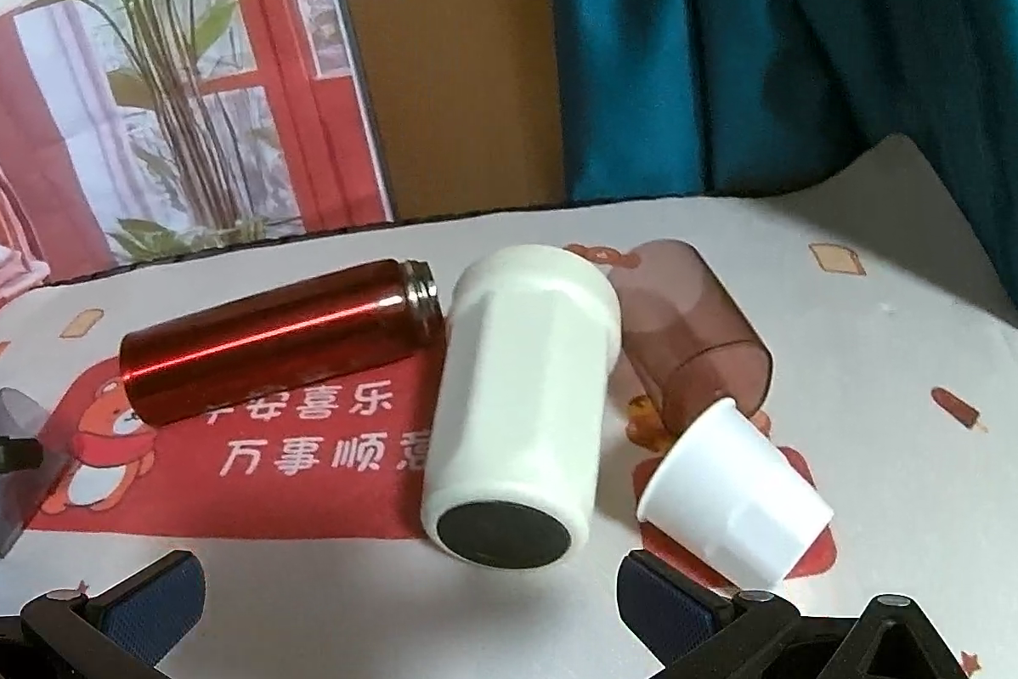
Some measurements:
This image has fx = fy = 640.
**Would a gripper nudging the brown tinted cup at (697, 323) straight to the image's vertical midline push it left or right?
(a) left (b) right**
a

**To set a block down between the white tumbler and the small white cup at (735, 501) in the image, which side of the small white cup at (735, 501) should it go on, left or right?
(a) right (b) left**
b

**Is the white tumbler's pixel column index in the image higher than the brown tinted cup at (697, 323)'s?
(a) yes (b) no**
b

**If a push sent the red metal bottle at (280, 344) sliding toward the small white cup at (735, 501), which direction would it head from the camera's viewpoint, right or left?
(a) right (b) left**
a

